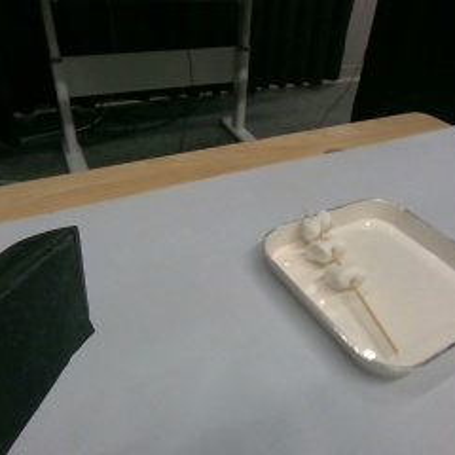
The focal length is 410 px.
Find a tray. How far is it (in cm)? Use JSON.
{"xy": [425, 289], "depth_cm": 32.0}
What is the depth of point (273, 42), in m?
2.196
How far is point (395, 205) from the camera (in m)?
0.381
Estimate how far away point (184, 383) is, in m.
0.244
